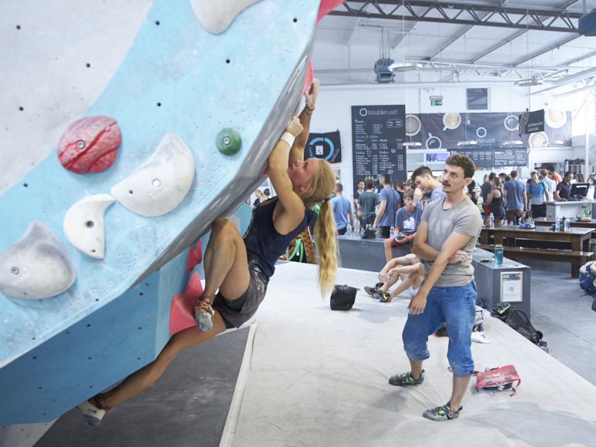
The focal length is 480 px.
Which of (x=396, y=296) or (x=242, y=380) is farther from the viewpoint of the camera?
(x=396, y=296)

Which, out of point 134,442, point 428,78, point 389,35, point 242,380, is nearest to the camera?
point 134,442

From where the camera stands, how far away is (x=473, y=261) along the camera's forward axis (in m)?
6.01

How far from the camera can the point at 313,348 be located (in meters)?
4.61

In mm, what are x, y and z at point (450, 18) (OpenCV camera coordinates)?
(3739, -5046, 11835)

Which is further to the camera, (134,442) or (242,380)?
(242,380)

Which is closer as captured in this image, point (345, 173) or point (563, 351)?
point (563, 351)

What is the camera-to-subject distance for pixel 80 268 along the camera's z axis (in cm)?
155

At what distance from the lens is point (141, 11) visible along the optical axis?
5.11ft

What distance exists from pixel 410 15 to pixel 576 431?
10.4 metres

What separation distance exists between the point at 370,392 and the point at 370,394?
0.03 metres

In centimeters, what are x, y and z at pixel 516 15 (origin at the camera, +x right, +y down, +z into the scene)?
(547, -522, 1208)

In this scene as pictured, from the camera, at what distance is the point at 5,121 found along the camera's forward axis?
5.16 feet

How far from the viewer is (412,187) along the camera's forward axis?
7.84 m

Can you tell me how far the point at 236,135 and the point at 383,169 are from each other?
528 inches

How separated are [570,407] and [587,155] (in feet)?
61.0

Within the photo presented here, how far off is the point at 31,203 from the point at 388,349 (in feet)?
11.8

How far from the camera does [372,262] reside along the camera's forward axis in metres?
8.16

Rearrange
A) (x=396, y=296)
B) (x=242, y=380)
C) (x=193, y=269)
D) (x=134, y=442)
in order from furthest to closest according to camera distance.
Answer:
(x=396, y=296)
(x=242, y=380)
(x=134, y=442)
(x=193, y=269)

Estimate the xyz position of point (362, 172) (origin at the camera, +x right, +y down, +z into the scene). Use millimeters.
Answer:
(1955, -1575, 14798)

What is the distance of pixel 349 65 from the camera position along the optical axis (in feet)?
53.6

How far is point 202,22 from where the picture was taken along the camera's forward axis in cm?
156

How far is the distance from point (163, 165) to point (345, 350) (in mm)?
3380
